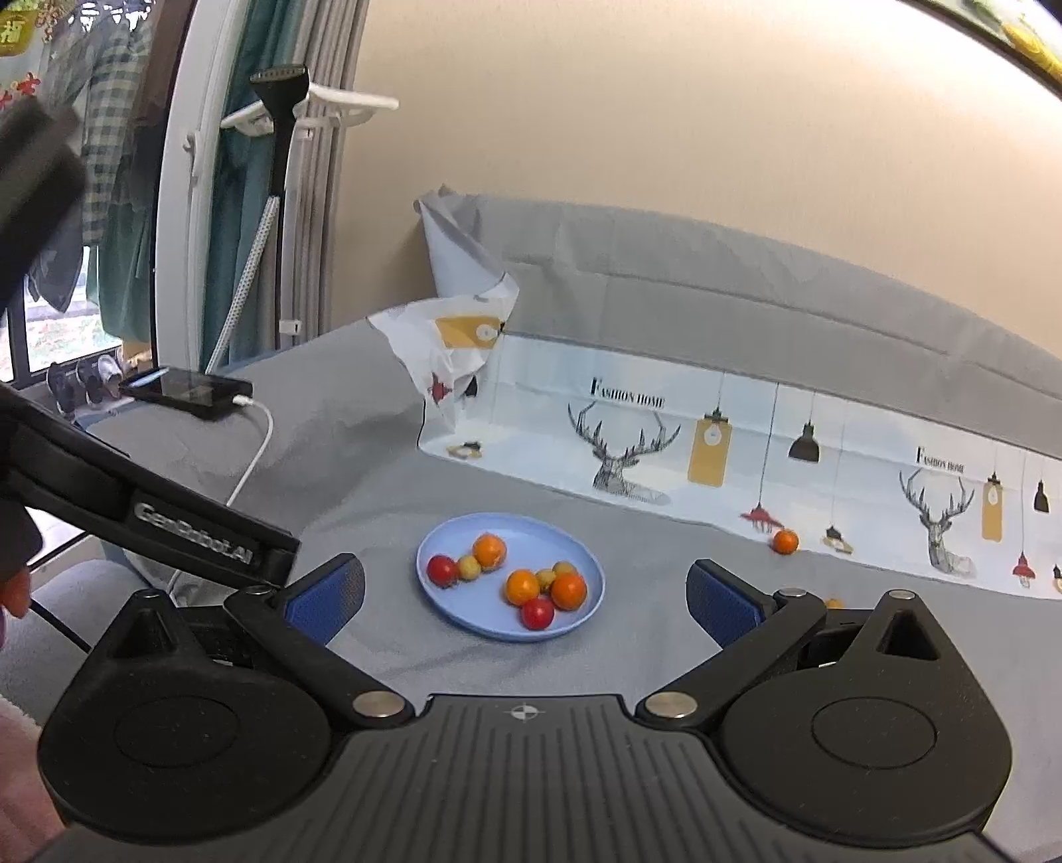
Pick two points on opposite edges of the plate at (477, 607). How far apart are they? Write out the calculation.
True span ≈ 19.6 cm
Edge pixels: (416, 567), (604, 589)
Span in pixels = √((604 − 416)² + (589 − 567)²) = 189 px
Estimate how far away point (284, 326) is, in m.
0.928
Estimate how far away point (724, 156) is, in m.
0.802
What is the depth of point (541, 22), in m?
0.800
